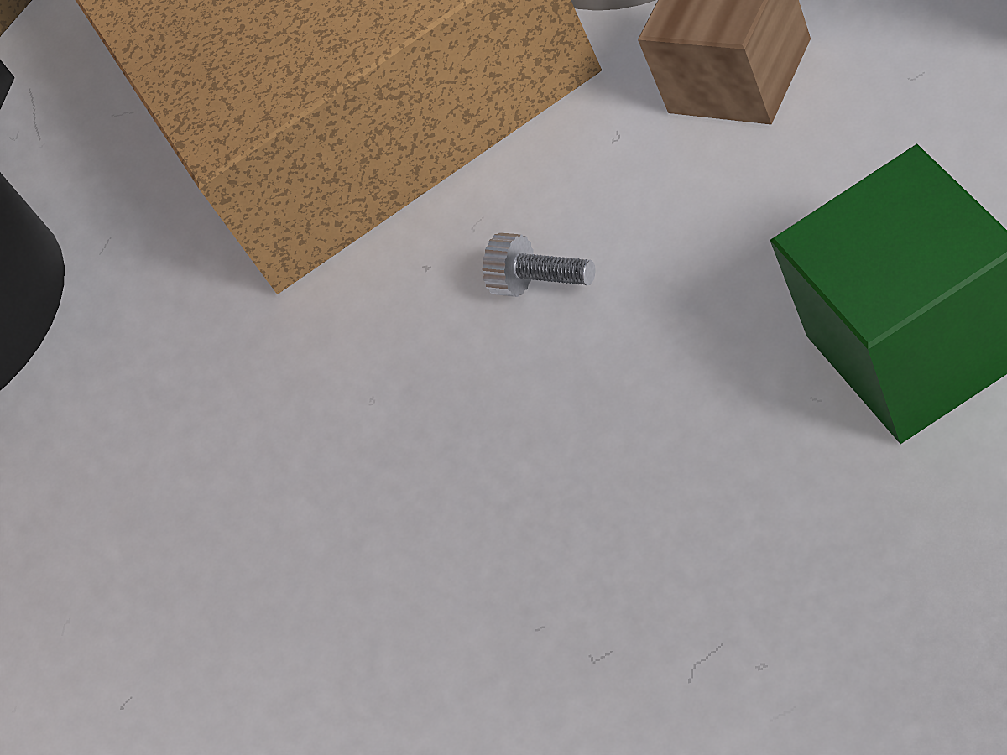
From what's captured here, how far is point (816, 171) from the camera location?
42.7cm

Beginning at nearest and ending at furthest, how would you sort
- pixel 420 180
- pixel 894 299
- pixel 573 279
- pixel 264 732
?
pixel 894 299 → pixel 264 732 → pixel 573 279 → pixel 420 180

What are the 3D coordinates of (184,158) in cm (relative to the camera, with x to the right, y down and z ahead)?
(-7.5, -5.1, 43.8)

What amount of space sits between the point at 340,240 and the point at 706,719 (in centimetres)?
16.3

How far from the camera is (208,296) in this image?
0.473 meters

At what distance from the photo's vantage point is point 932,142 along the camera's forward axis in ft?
1.377

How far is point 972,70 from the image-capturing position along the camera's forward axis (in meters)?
0.427

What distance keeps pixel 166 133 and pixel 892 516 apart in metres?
0.194

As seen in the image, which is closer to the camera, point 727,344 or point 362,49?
point 727,344

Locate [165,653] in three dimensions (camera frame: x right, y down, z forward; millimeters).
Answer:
(-74, 61, 414)

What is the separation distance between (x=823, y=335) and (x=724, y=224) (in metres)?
0.054

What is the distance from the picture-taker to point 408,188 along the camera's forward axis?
462 mm

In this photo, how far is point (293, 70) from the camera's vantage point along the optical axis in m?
0.442

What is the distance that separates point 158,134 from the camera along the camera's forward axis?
1.691 ft

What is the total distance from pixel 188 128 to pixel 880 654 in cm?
20.4

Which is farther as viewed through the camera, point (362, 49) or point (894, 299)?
point (362, 49)

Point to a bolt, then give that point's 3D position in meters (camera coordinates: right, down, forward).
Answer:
[524,266], at (0.005, -0.025, 0.428)

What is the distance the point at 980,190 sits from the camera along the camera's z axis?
408mm
